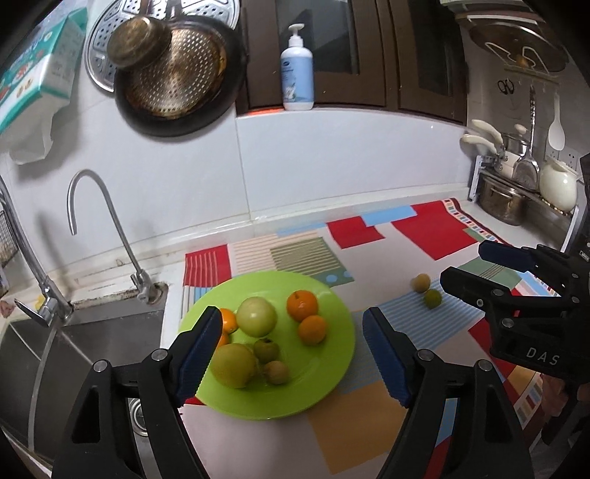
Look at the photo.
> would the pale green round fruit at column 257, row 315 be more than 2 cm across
yep
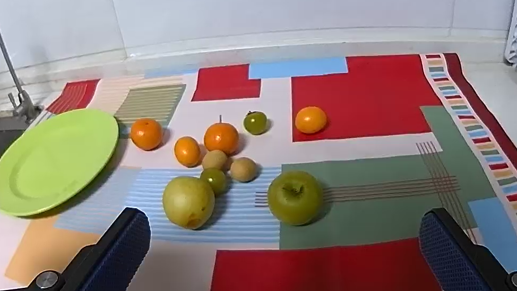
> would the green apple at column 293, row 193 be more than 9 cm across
nope
